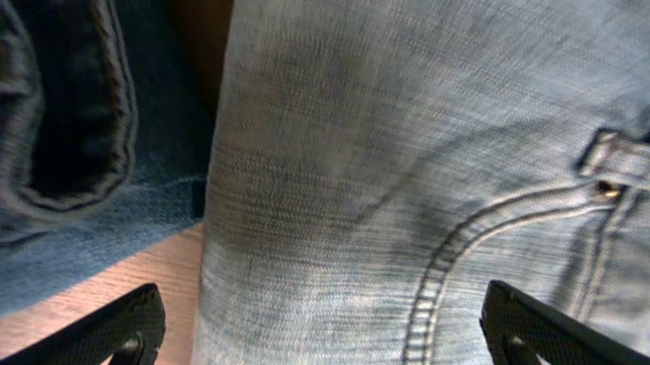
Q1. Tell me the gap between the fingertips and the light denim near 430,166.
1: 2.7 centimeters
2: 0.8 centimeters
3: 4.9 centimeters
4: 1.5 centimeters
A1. 3

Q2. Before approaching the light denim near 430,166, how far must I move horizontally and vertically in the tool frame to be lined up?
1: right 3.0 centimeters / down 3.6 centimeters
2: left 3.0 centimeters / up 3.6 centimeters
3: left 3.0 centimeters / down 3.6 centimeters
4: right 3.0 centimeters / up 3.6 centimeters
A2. 4

